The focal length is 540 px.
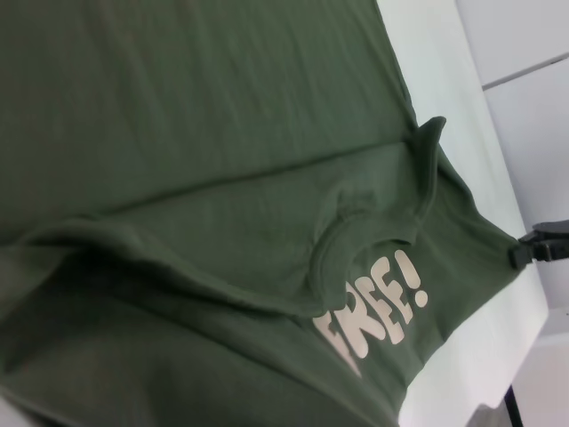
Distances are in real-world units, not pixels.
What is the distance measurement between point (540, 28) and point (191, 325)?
2.694 feet

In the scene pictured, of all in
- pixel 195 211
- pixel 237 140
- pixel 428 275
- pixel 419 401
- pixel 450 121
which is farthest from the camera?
pixel 450 121

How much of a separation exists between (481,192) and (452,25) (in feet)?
0.954

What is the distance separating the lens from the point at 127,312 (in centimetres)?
22.0

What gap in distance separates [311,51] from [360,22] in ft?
0.365

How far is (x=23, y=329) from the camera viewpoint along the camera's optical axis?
7.35 inches

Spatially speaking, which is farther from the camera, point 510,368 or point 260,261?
point 510,368

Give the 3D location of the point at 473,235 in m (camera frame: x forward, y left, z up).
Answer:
(0.616, -0.220, -0.021)

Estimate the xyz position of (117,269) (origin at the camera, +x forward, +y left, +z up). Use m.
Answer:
(0.222, 0.066, -0.022)

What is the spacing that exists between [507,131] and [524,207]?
0.128 m

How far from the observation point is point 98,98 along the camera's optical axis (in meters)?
0.245

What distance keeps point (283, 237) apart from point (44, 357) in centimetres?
16.8

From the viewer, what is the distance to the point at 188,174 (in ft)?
0.926

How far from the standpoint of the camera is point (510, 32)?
0.867 metres

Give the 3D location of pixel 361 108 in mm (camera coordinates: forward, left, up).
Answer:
(477, -73, 95)

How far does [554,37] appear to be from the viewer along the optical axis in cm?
83.3

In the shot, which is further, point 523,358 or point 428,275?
point 523,358

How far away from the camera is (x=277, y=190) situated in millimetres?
341

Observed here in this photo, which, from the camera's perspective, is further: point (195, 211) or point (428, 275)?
point (428, 275)

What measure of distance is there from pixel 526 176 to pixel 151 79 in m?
0.761

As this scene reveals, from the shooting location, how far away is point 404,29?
651mm

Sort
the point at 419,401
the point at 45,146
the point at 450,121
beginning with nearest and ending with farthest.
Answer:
1. the point at 45,146
2. the point at 419,401
3. the point at 450,121

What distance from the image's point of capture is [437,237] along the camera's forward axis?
0.552 metres
